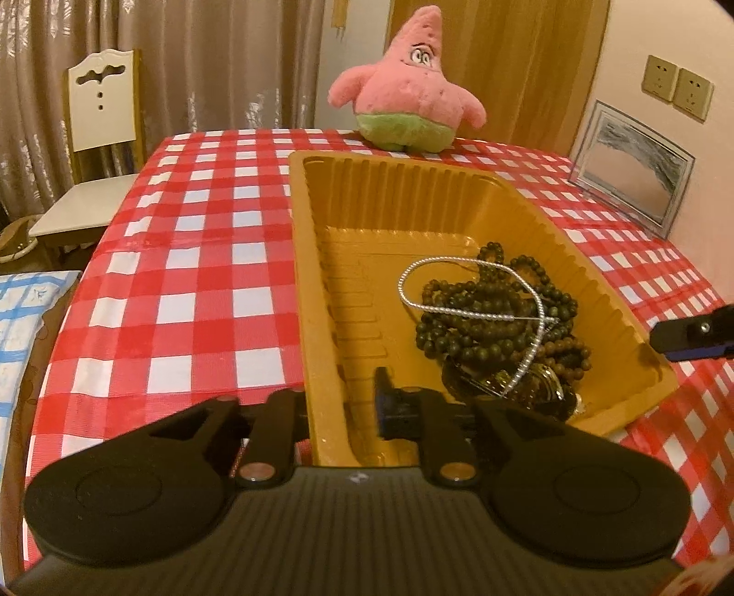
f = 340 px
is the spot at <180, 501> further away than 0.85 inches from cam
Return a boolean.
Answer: True
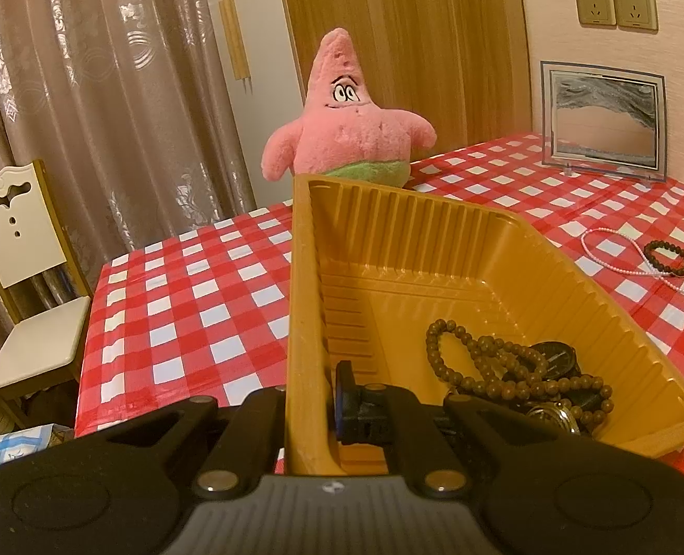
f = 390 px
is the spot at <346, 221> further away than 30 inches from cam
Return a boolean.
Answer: False
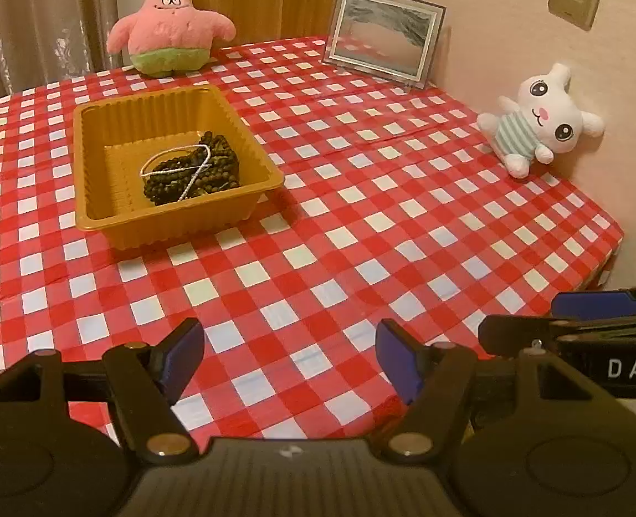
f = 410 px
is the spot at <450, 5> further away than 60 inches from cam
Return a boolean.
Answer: False
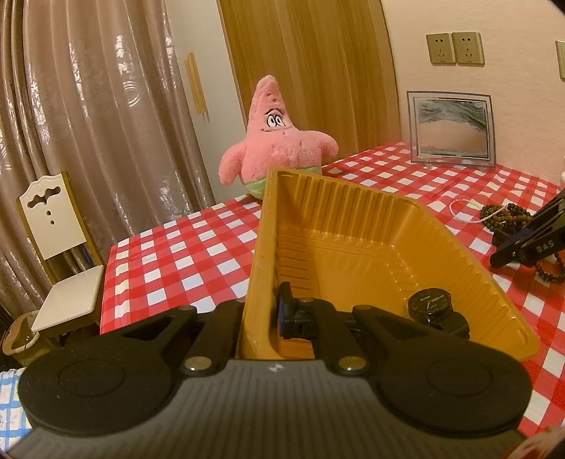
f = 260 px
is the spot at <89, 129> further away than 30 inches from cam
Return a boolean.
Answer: True
